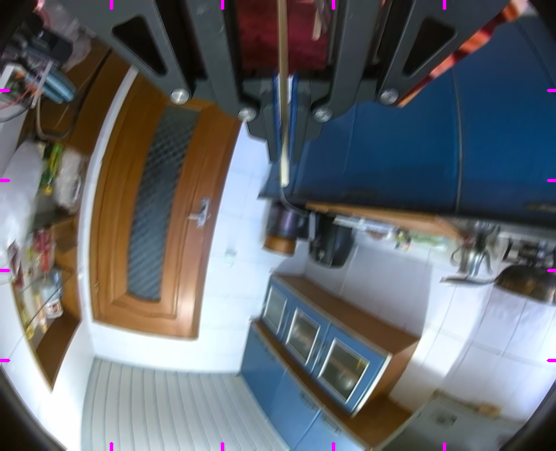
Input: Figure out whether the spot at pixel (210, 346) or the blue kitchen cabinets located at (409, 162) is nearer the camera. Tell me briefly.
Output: The closer one is the blue kitchen cabinets located at (409, 162).
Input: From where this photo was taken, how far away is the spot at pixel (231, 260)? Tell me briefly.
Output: 1451 mm from the camera.
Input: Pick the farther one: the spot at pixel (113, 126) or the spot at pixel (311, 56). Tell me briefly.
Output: The spot at pixel (113, 126) is deeper.
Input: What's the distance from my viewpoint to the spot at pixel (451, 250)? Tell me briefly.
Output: Approximately 758 mm.
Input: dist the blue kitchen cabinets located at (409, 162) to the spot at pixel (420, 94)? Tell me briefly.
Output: Straight line: 265 mm.
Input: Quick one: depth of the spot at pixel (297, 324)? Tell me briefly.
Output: Somewhere near 1169 mm.
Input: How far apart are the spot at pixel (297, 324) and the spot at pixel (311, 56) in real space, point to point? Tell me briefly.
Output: I get 1285 mm.
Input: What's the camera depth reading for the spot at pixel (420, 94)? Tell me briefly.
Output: About 533 mm from the camera.
